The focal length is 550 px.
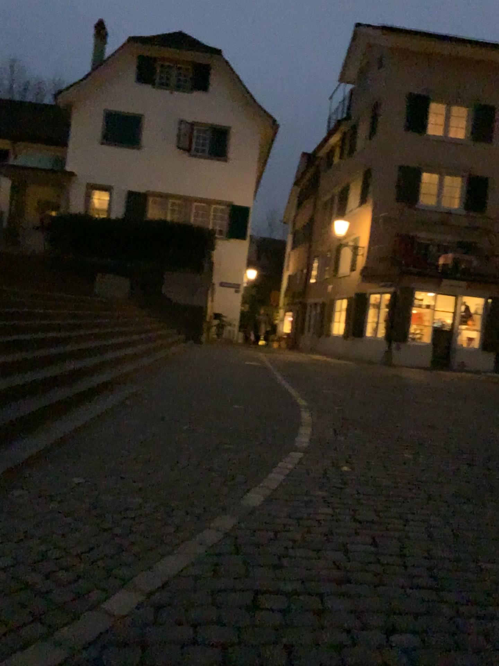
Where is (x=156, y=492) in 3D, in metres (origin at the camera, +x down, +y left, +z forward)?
(1.13, 0.63, 3.77)

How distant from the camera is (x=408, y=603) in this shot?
262 cm

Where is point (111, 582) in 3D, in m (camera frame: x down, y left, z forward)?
(1.19, 0.63, 2.57)

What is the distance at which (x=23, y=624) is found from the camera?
2.18m

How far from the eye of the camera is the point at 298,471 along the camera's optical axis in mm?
4672

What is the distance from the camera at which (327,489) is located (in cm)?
424

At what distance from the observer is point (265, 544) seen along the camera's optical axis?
10.4 ft

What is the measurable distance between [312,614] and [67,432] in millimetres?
2987

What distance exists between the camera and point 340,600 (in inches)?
102

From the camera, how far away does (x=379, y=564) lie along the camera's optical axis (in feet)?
9.86

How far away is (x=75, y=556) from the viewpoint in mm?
2740

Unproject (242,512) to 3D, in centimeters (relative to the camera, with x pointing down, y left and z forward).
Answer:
(122, 4, 362)

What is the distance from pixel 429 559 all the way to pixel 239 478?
1.62 meters

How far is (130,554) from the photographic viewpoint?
285 centimetres
